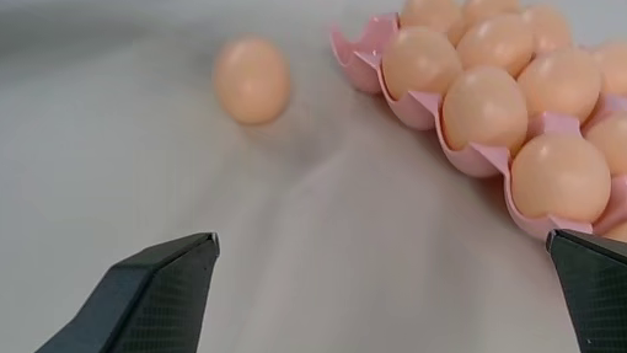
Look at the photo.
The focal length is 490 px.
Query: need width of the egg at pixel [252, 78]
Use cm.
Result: That'd be about 3.6 cm.
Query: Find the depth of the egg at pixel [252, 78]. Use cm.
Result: Around 23.1 cm.
